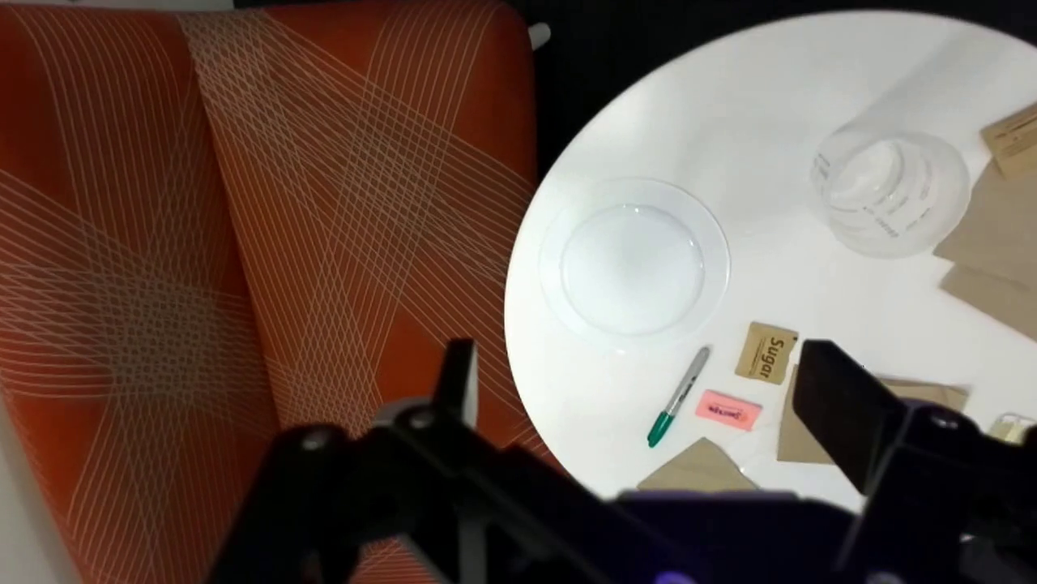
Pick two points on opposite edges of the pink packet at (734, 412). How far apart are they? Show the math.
Real size ≈ 6.3 cm
Endpoints: (699, 401), (756, 419)
Size in pixels = √((756 - 699)² + (419 - 401)²) = 60 px
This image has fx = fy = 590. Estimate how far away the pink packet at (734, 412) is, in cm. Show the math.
Depth = focal length · real size / size in pixels = 590 · 6.3 / 60 = 62.0 cm
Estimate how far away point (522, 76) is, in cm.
83.0
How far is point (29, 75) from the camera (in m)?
0.65
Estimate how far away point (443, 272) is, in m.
0.92
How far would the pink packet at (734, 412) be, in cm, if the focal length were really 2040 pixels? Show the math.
Depth = focal length · real size / size in pixels = 2040 · 6.3 / 60 = 214.2 cm
